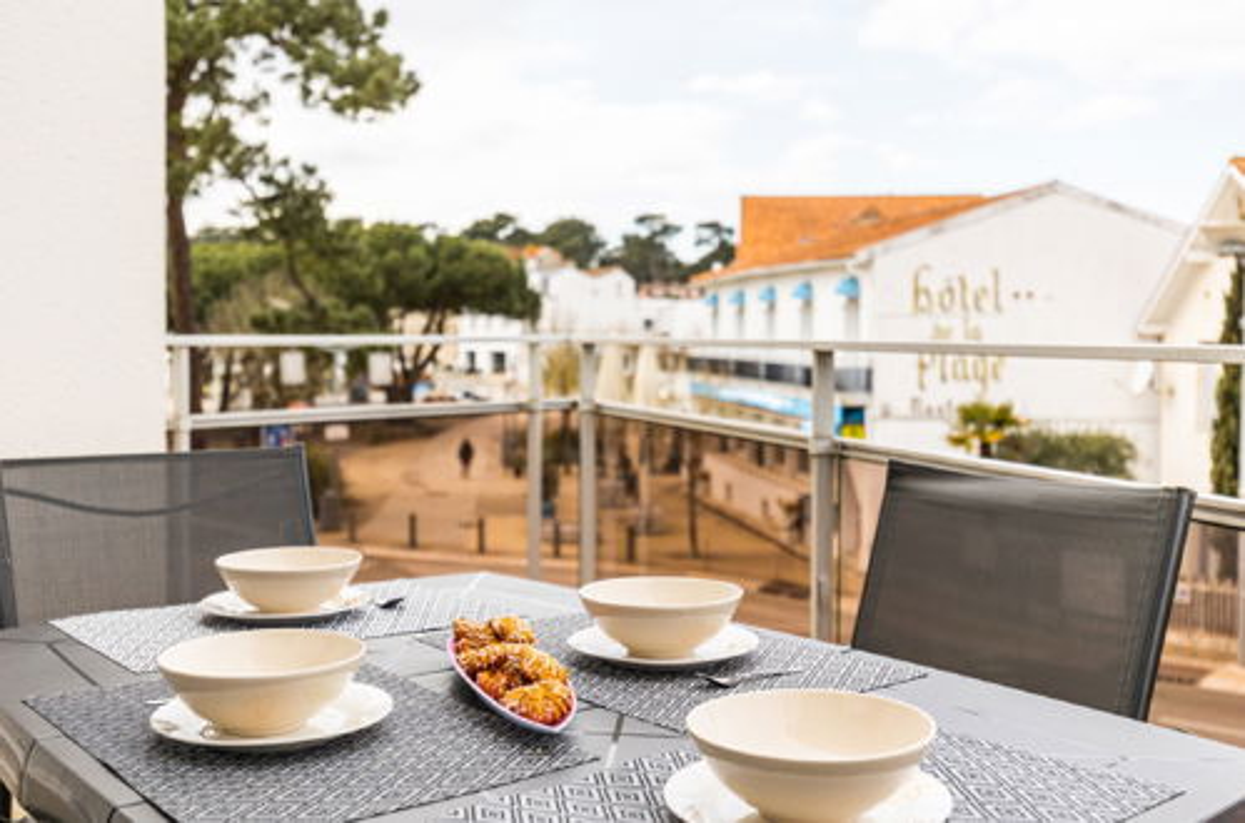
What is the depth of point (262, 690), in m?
0.933
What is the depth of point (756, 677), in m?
1.132
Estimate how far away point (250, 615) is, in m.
1.418
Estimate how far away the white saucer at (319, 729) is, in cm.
98.3
